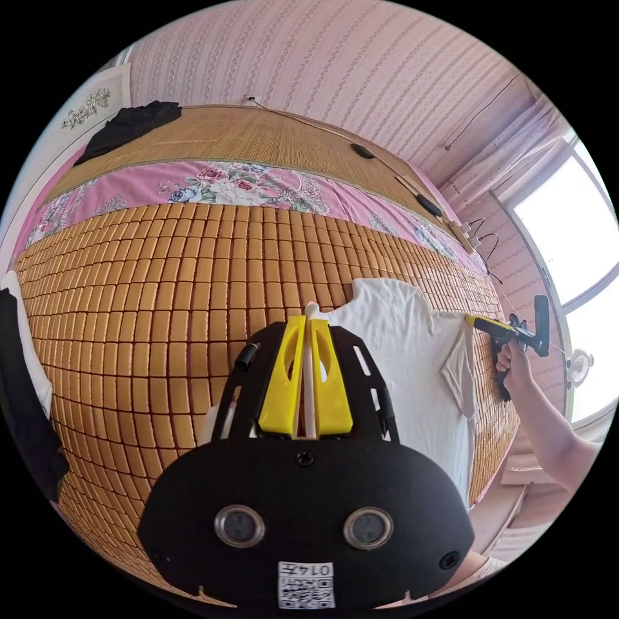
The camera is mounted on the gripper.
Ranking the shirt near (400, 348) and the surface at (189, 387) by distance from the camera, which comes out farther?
Probably the shirt near (400, 348).
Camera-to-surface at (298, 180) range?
36.8 cm from the camera.
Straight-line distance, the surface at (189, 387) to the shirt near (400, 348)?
32.2 cm
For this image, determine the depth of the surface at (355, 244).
That's 33.5 cm.
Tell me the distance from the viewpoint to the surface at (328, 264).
That's 29.4 cm.
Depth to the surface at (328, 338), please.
Around 10.1 cm.
